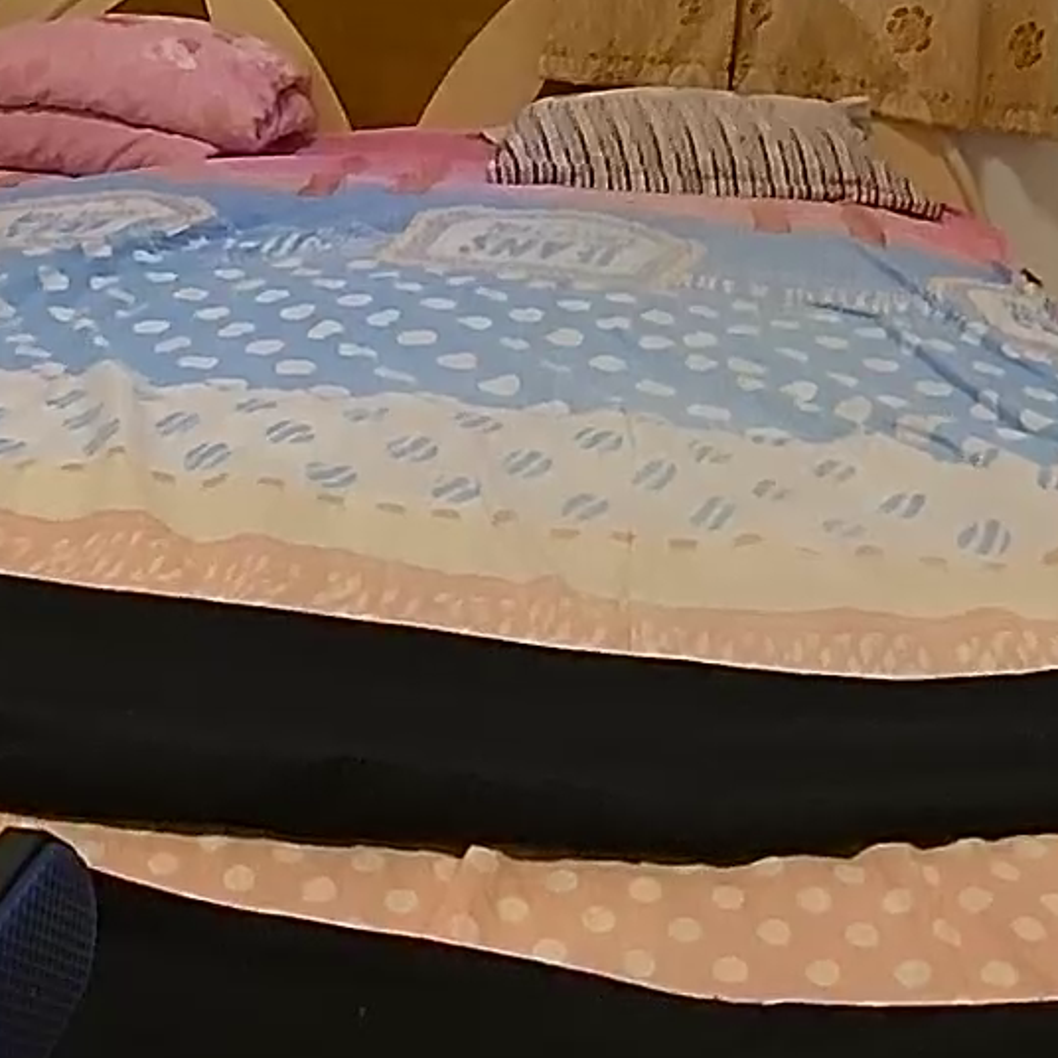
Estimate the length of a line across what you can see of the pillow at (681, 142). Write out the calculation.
True size ≈ 51.9 cm
Endpoints: (509, 129), (883, 159)
Size in the image = √((883 - 509)² + (159 - 129)²) = 375 px
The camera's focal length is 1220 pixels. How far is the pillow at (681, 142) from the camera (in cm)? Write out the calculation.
Depth = focal length · true size / size in the image = 1220 · 51.9 / 375 = 168.8 cm
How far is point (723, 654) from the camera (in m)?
0.49
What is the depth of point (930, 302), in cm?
111.1
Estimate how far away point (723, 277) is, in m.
1.15
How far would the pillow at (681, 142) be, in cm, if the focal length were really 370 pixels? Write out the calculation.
Depth = focal length · true size / size in the image = 370 · 51.9 / 375 = 51.2 cm
